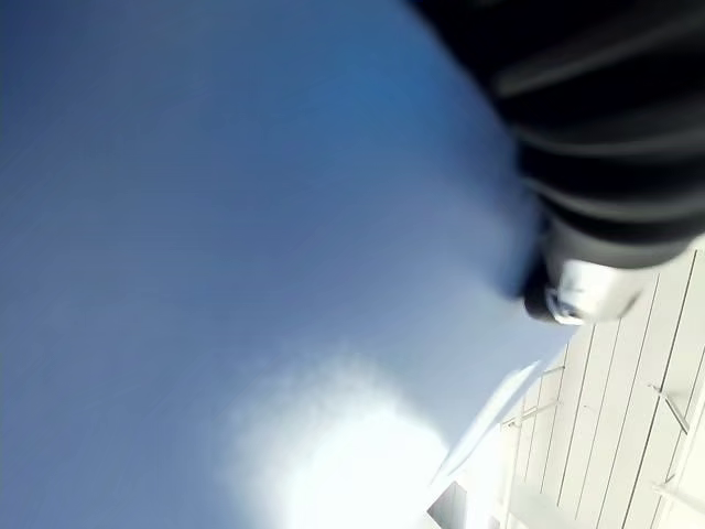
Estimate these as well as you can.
Prompt: Give the depth of the blue folder at <221, 222> relative to the camera. Tell me briefly.
Response: 1.6 in, roughly.

Prompt: Please report the distance between the lens and the spot at <73, 110>. Answer in a sentence.
Response: It's about 1.1 in away.

Prompt: Estimate how far from the lens the spot at <586, 225> is. Tell me briefly.
Response: Somewhere near 2.0 in.

Prompt: Could you estimate how far the spot at <273, 239> is from the camera? Tell me briefly.
Response: Roughly 1.7 in from the viewpoint.

Prompt: The spot at <435, 190> or the spot at <508, 319>, which one's closer? Answer in a sentence.
Response: Pretty sure it's the spot at <435, 190>.

Prompt: Roughly how much farther back than the spot at <148, 22> is the spot at <119, 405>? Tell me briefly.
Response: Approximately 0.9 in.

Prompt: What is the true 3D distance from the spot at <73, 110> to the blue folder at <221, 222>? Answer in a sentence.
Response: The distance is about 0.6 in.

Prompt: In three-dimensional space, how far apart are the spot at <148, 22> and the spot at <508, 319>? Answer in a sentence.
Response: My estimate is 3.3 in.

